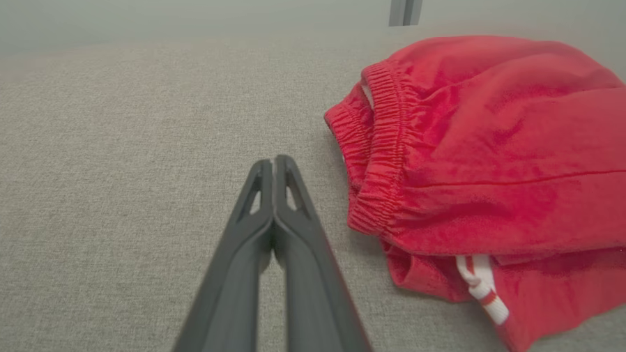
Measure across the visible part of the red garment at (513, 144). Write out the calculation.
Real span ≈ 17.0 cm
Edges: (476, 36), (576, 325)
Span in pixels = √((576 − 476)² + (325 − 36)²) = 306 px
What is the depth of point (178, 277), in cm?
18.4
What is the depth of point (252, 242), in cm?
7.4
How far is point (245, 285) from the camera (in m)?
0.066
